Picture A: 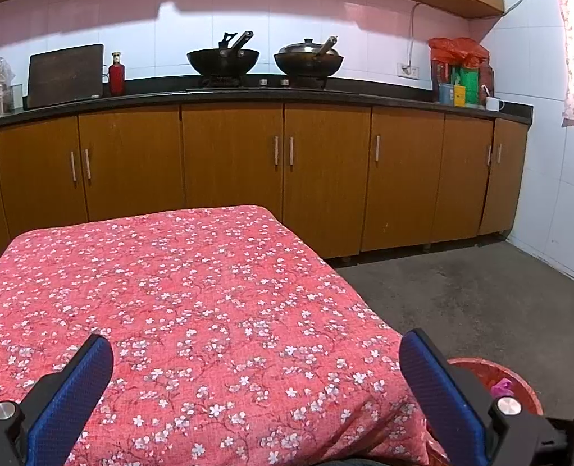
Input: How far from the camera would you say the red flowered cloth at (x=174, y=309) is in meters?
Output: Approximately 0.38 m.
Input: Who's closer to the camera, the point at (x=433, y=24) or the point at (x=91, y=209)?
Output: The nearer one is the point at (x=91, y=209).
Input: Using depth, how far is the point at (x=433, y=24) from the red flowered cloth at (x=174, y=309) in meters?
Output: ~2.35 m
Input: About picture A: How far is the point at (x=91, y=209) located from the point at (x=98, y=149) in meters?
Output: Around 0.23 m.
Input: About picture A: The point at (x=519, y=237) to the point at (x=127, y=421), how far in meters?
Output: It comes to 2.25 m.
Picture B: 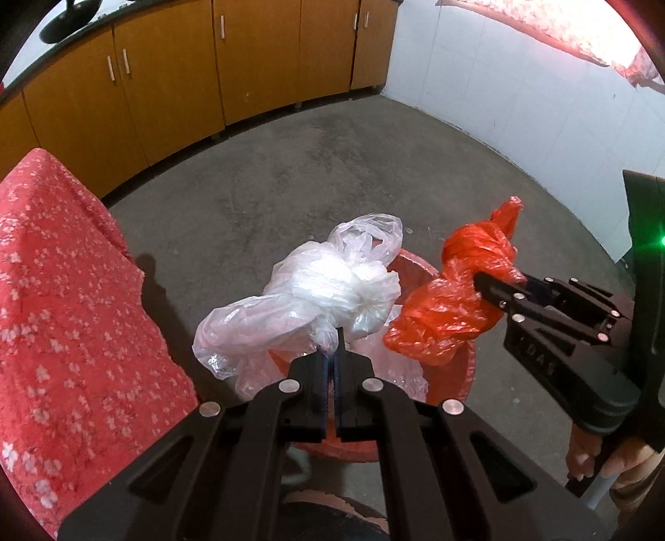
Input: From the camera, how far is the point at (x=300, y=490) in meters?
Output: Its depth is about 0.37 m.
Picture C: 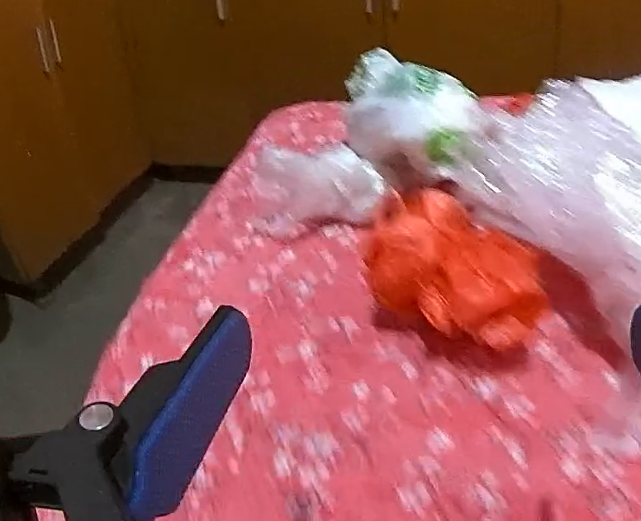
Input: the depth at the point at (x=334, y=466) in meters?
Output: The camera is 0.22 m from the point at (x=334, y=466).
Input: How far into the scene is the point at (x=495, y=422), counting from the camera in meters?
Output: Approximately 0.22 m.
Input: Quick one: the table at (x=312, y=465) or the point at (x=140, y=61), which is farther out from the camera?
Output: The more distant is the point at (x=140, y=61).
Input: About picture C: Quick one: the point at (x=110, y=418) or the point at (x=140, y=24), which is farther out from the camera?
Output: The farther one is the point at (x=140, y=24).
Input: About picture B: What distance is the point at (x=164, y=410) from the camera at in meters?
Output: It's roughly 0.19 m from the lens.
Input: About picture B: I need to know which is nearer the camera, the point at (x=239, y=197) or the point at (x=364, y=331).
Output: The point at (x=364, y=331), by the look of it.
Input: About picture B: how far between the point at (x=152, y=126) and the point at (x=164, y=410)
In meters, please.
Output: 1.00 m
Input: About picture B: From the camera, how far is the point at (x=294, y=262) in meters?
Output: Around 0.12 m.
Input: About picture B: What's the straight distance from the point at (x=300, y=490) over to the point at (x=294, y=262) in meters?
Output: It's about 0.52 m.
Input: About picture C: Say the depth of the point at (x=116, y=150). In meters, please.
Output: The depth is 1.35 m.
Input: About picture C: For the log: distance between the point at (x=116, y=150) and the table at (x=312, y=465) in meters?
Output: About 1.32 m, straight-line.
